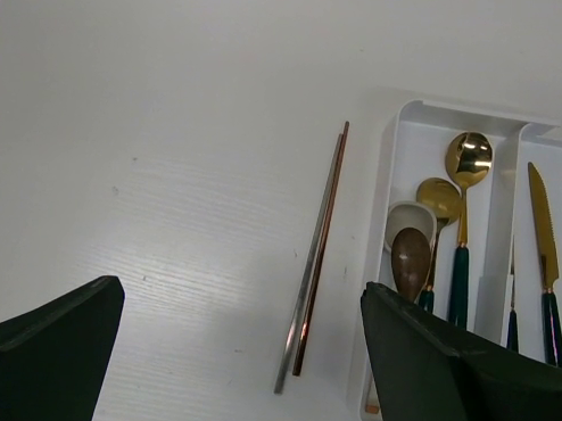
Operator: How far does the camera sit from the point at x=307, y=222? Round it. Write numbers in words.
Robot: forty centimetres
Operator: From the camera's point of view, which is nearer: the point at x=7, y=220 or the point at x=88, y=357?
Robot: the point at x=88, y=357
Operator: Report the depth value at the point at x=460, y=189. Round it. Write numbers in words.
Robot: forty-one centimetres
Operator: Tell me how far it is between the point at x=332, y=102 and the point at x=307, y=222. Round it. Write numbers in words.
Robot: eleven centimetres
